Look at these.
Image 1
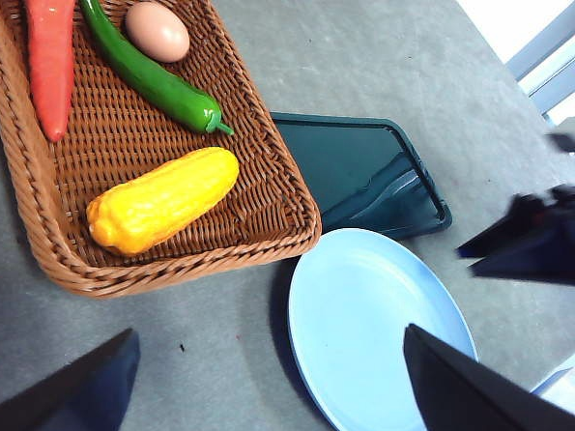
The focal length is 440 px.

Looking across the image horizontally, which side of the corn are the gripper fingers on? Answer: right
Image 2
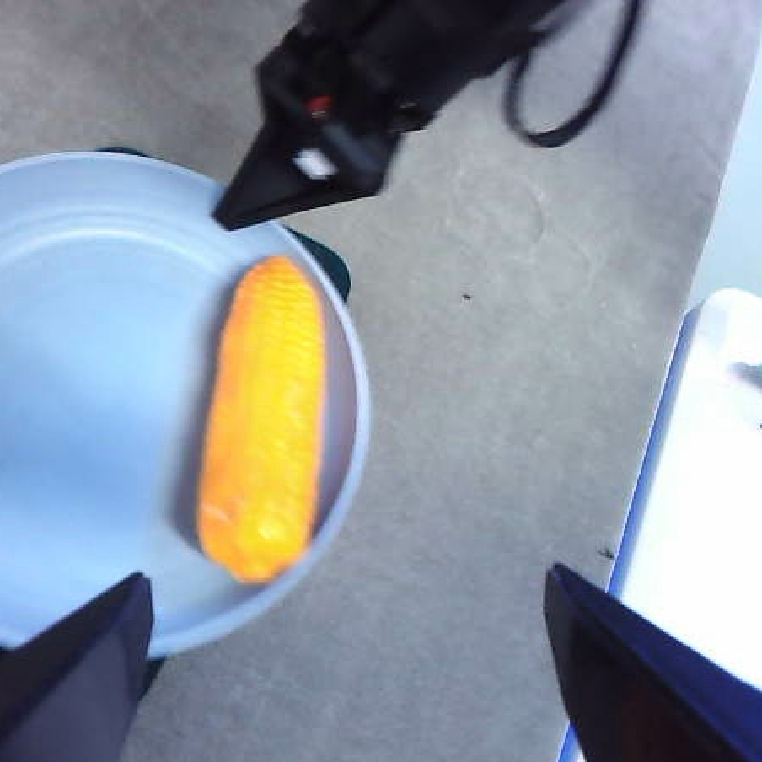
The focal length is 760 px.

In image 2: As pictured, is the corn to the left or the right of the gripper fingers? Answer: left
